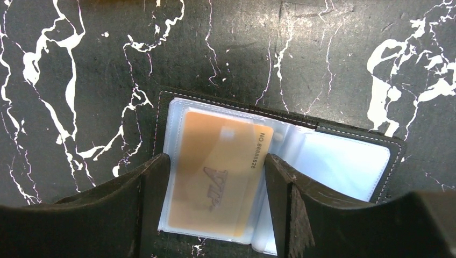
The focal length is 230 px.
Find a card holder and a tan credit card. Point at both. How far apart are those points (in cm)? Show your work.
Card holder: at (209, 130), depth ≈ 14.1 cm
Tan credit card: at (225, 142), depth ≈ 14.4 cm
Gap in the image plane ≈ 1.2 cm
Depth gap = 14.4 - 14.1 = 0.3 cm
Straight-line distance = √(gap in the image plane² + depth gap²) = √(1.2² + 0.3²) = 1.2 cm
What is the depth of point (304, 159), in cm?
14.3
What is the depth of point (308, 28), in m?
0.13
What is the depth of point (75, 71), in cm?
14.7
